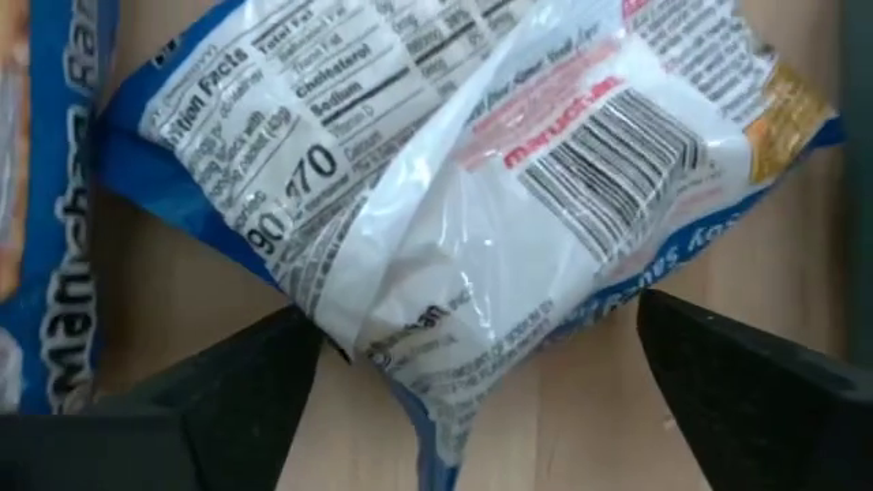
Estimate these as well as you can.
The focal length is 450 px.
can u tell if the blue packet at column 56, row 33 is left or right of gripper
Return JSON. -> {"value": "left"}
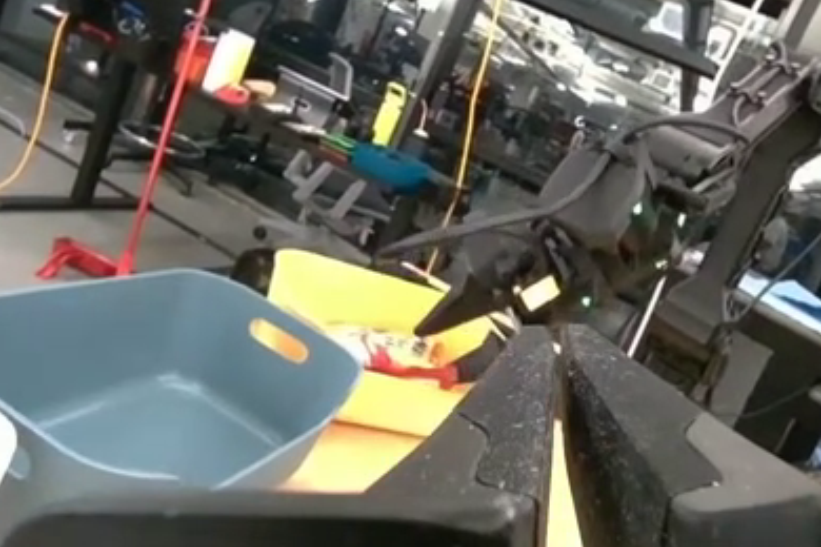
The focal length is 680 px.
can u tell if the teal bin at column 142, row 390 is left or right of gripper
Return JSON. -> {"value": "left"}
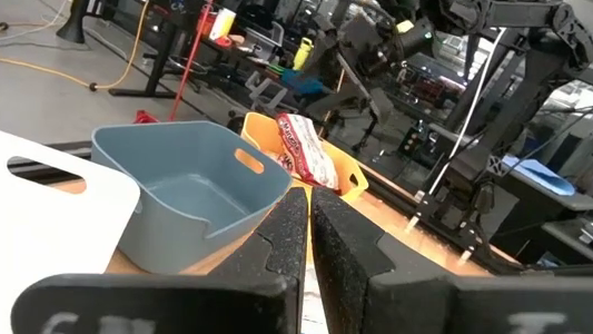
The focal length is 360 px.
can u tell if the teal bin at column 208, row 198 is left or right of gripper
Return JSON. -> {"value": "left"}
